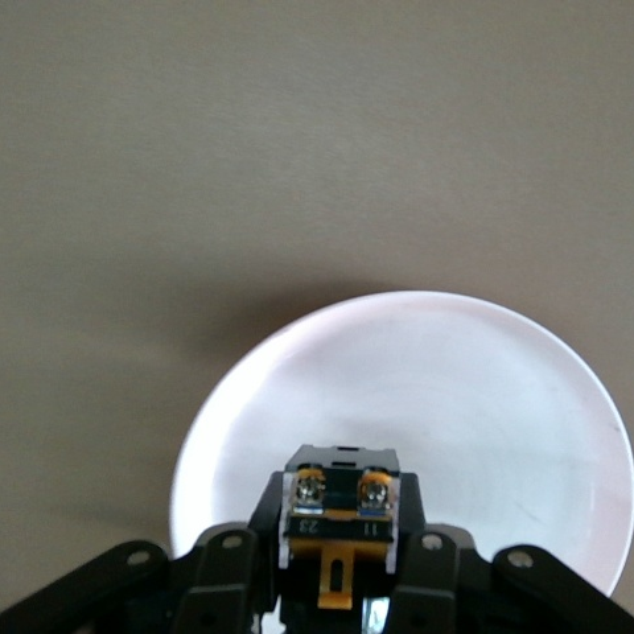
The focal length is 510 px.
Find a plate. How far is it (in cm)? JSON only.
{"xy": [511, 432], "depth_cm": 21.2}
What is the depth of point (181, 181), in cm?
19.2
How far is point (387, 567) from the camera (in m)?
0.128
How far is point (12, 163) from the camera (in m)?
0.187
